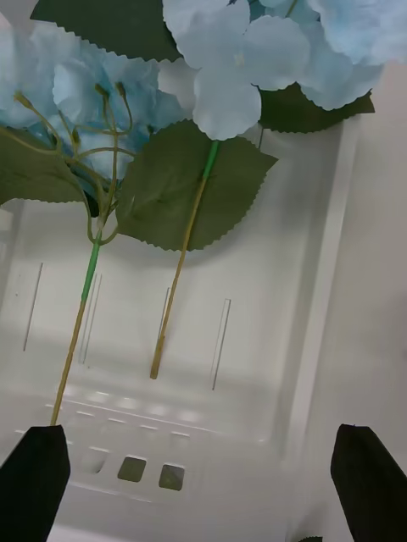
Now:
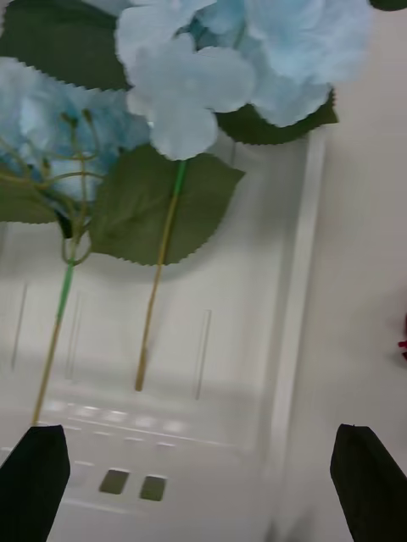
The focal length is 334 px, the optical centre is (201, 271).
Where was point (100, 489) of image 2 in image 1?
[119, 476]
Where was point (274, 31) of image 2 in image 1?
[333, 4]
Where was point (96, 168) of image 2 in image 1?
[126, 145]
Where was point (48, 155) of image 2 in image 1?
[79, 128]
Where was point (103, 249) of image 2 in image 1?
[128, 230]
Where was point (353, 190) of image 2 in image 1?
[381, 184]
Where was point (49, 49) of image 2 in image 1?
[92, 11]
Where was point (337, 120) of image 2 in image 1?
[373, 110]
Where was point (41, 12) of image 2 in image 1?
out of view
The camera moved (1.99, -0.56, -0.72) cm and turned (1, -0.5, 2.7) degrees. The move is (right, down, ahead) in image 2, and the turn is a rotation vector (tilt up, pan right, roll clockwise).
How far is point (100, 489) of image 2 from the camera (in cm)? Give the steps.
Same point in image 1: (119, 476)
Lens distortion: too large to triangulate
Estimated depth ≈ 20.0 cm
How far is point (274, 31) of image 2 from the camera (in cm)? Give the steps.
Same point in image 1: (333, 4)
Lens distortion: too large to triangulate
Estimated depth ≈ 15.6 cm
